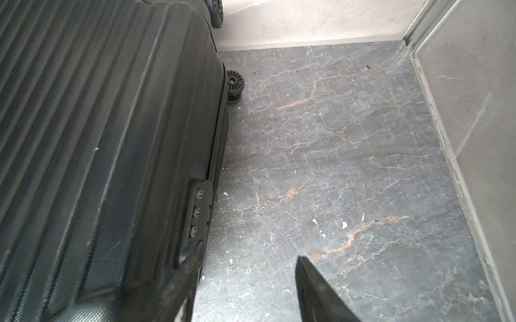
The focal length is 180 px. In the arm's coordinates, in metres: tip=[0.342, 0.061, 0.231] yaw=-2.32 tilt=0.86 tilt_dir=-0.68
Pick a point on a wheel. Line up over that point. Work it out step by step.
Wheel: at (235, 79)
Spot straight below the gripper: (262, 248)
Gap right in the image ≈ -0.052 m
Gap up in the image ≈ 0.319 m
Image right, in the arm's axes = (cos(yaw), sin(yaw)) = (cos(-2.32), sin(-2.32)) = (-0.681, -0.732)
Image up, in the arm's axes = (-sin(yaw), cos(yaw)) = (0.732, -0.681)
Move = gap right × image right + gap up × image up = -0.052 × (-0.681, -0.732) + 0.319 × (0.732, -0.681) = (0.269, -0.179) m
Goal = tip + move = (0.342, 0.061) + (0.269, -0.179) = (0.611, -0.118) m
Distance to move = √(0.269² + (-0.179)²) = 0.323 m
Lined up to begin with (within 0.02 m)? 0.323 ≥ 0.02, so no
